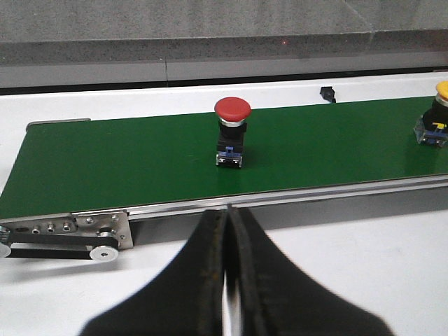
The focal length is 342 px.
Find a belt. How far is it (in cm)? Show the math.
Location: (126, 161)
Endpoints: (11, 172), (411, 133)
Size in pixels = √((411 − 11)² + (172 − 133)²) = 402 px
Physical size ≈ 48.2 cm
Distance from the camera = focal length × physical size / size in pixels = 342 × 48.2 / 402 = 41.0 cm
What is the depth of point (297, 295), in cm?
6.7
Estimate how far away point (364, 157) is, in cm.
41.2
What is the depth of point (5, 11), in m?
0.625
